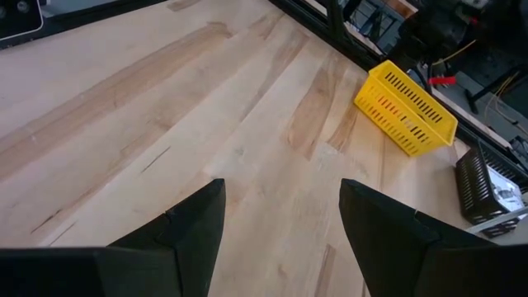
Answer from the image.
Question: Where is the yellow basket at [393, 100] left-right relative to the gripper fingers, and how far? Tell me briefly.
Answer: Close to 0.176 meters right.

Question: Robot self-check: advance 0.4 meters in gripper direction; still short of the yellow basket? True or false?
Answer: False

